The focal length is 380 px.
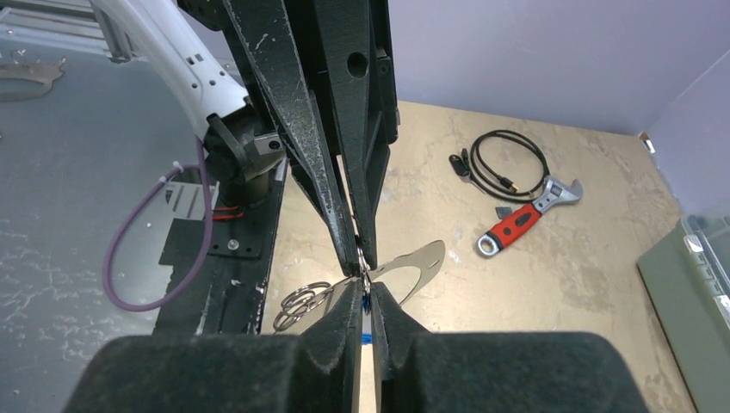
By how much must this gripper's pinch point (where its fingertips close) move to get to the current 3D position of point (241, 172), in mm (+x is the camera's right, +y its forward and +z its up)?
(-141, 262, 69)

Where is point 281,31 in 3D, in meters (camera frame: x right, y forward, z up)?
(-0.034, 0.138, 0.067)

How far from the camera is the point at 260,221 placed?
0.498 metres

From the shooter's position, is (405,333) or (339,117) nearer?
(405,333)

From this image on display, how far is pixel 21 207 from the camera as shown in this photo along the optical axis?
452 mm

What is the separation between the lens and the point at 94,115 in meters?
0.551

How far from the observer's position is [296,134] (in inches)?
5.74

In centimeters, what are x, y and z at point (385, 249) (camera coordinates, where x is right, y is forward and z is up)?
(1.8, 52.0, -5.2)

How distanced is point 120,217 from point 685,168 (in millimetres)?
956

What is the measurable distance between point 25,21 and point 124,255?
20.37 inches

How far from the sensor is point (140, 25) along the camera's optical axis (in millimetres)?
380

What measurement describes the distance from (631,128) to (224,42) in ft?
2.785

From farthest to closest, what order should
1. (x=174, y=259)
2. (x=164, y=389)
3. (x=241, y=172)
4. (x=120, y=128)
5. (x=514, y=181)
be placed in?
(x=514, y=181) > (x=120, y=128) > (x=174, y=259) > (x=241, y=172) > (x=164, y=389)

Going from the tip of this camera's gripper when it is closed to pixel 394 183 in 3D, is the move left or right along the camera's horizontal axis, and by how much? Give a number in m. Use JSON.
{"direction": "right", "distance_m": 0.038}

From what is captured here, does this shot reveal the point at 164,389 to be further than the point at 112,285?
No

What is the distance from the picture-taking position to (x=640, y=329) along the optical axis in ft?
1.702

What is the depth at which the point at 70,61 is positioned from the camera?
1.980 feet

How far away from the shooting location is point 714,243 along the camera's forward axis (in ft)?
1.515

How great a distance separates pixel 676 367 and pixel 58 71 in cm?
100.4

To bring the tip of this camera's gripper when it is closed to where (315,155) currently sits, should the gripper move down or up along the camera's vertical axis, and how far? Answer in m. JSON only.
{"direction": "up", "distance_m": 0.048}

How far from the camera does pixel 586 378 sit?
0.032 m

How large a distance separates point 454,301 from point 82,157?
21.30 inches

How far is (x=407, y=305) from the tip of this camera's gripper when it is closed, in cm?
34.6

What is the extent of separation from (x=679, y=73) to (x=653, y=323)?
49.0 centimetres

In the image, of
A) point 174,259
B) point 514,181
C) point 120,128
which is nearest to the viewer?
point 174,259

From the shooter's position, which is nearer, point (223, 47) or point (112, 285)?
point (112, 285)

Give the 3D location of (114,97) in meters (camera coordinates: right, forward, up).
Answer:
(-0.401, 0.577, 0.178)
